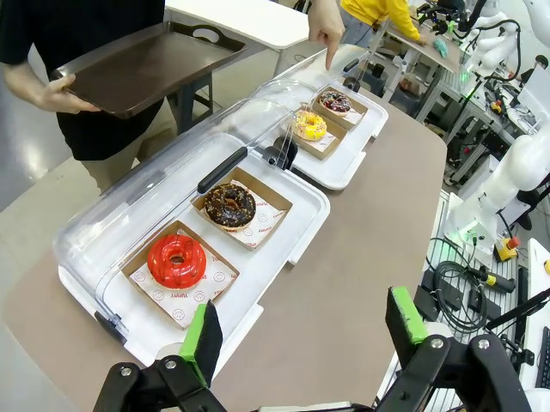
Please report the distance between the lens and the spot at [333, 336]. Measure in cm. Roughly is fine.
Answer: 54 cm
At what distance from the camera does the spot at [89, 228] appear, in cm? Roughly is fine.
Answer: 48 cm
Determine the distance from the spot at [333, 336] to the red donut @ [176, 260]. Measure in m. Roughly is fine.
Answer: 0.31 m
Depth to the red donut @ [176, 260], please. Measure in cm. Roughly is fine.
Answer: 50 cm
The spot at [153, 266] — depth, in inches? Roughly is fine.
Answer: 18 in
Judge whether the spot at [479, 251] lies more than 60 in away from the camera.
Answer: no
